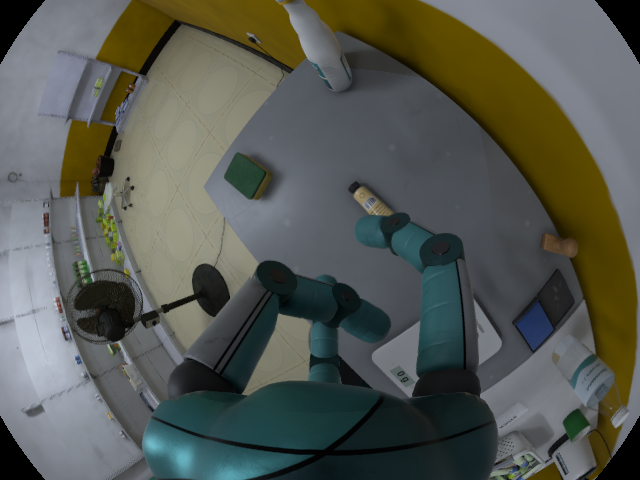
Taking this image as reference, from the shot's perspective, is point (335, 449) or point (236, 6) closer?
point (335, 449)

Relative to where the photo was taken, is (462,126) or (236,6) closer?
(462,126)

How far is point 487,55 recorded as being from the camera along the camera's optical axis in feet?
0.472

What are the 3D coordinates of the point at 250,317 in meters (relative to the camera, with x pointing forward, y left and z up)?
(0.064, 0.022, -0.024)

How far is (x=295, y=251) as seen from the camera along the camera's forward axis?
419 mm

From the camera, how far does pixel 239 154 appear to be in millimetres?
404

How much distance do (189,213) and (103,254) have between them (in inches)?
76.74

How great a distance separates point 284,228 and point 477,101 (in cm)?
42.3

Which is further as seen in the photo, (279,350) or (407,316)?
(279,350)

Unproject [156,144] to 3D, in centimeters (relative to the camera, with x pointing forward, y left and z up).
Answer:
(178.5, 179.4, 104.8)

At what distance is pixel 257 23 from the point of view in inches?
22.53

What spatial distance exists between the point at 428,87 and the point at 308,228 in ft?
1.152

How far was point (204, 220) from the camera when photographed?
5.147ft

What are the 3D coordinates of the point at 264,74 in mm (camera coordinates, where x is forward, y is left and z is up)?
(1261, 408, 1216)

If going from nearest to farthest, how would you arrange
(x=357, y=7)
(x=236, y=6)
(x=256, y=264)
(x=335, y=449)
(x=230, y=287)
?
1. (x=335, y=449)
2. (x=357, y=7)
3. (x=236, y=6)
4. (x=256, y=264)
5. (x=230, y=287)

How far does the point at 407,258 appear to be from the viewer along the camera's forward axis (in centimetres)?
9.3

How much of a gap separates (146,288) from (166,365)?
96.2cm

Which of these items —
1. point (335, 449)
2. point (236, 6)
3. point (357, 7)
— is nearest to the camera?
point (335, 449)

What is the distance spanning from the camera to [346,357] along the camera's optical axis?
0.408 metres

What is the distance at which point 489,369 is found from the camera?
30.3 cm

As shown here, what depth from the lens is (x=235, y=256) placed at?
148.8 cm

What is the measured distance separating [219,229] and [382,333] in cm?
162.4

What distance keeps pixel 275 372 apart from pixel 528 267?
5.758 feet
